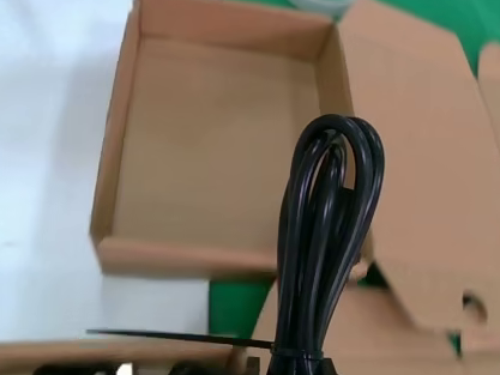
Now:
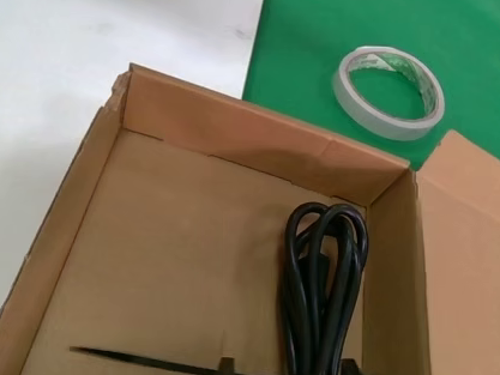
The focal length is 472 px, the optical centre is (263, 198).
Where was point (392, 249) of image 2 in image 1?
[332, 77]
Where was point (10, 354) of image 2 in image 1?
[115, 151]
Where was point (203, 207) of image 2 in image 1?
[205, 75]
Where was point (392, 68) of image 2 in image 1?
out of view
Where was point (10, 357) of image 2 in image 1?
[115, 154]
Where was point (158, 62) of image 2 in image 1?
out of view
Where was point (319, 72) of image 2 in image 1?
out of view
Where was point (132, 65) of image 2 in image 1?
out of view
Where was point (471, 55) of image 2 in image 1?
out of view
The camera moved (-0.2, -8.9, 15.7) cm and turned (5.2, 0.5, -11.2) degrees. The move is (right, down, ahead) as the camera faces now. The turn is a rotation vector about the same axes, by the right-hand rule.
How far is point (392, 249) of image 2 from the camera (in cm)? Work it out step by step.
Match in image 1: (332, 77)
Lens distortion: small
With the camera's turn undone = (332, 77) rotated by (-5.2, -0.5, 11.2) degrees = (344, 136)
Disparity in y = 136 − 249 = -113 px
Pixels from centre = 136 − 198 = -62 px
Depth = (focal length × move down − pixels from centre × move ahead) / disparity = (472 × (-8.9) − (-62) × 15.7) / (-113) = (-4200.8 − (-973.4)) / (-113) = -3227.4 / (-113) = 28.6 cm
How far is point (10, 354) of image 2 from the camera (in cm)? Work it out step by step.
Match in image 1: (115, 151)
Lens distortion: small
With the camera's turn undone = (115, 151) rotated by (-5.2, -0.5, 11.2) degrees = (119, 166)
Disparity in y = 166 − 354 = -188 px
Pixels from centre = 166 − 198 = -32 px
Depth = (focal length × move down − pixels from centre × move ahead) / disparity = (472 × (-8.9) − (-32) × 15.7) / (-188) = (-4200.8 − (-502.4)) / (-188) = -3698.4 / (-188) = 19.7 cm
